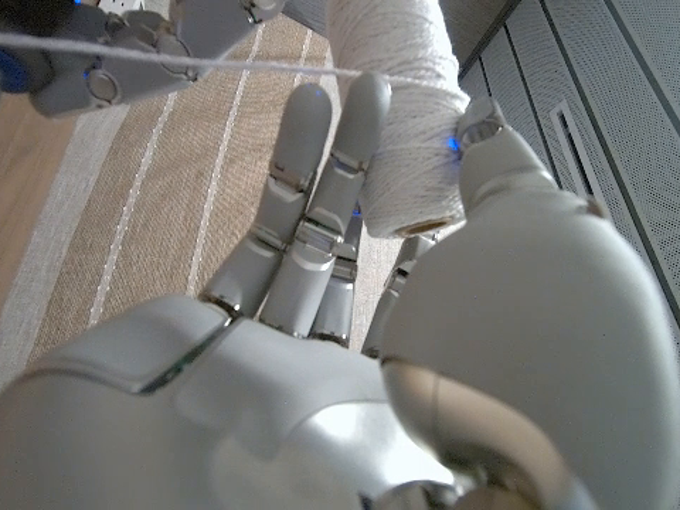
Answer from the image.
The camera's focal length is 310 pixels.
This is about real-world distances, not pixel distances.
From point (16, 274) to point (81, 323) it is 0.099 m.
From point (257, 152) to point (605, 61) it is 1.372 m.
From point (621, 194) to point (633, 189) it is 0.035 m.
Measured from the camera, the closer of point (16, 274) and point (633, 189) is point (16, 274).
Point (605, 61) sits 1.164 m from the camera.
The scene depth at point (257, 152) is 0.615 m.
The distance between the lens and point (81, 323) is 0.418 m.
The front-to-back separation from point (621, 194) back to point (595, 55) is 0.160 m.
